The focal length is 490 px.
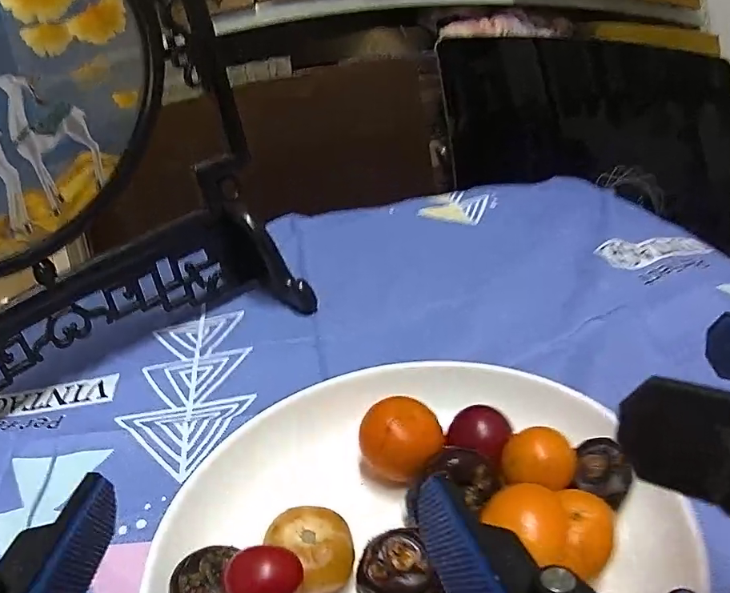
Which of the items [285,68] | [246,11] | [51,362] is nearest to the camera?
[51,362]

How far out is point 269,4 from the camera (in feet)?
3.086

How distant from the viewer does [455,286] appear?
427 mm

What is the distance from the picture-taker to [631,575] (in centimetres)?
18.1

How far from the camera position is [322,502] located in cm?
23.9

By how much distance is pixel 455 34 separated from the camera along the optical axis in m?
1.040

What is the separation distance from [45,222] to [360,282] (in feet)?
0.910

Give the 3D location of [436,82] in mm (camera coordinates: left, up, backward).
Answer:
(-182, 493, -1061)

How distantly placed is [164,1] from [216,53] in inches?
2.57

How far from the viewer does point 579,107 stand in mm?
1034

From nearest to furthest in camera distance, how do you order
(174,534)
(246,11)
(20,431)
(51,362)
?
(174,534), (20,431), (51,362), (246,11)

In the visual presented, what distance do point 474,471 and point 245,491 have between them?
0.381ft

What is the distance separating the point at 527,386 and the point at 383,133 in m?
0.922

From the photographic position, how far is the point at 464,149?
1.069 m

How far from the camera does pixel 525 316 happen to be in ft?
1.232

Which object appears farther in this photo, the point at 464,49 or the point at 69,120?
the point at 464,49

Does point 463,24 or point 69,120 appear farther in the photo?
point 463,24

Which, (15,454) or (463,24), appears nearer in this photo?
(15,454)

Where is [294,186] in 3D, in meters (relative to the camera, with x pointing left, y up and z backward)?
(0.156, 0.255, -1.104)

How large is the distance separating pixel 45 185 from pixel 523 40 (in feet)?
3.334

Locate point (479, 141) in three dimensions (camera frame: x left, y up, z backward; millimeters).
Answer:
(-269, 352, -1062)

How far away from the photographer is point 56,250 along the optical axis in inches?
12.73

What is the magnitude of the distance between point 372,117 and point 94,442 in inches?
37.45
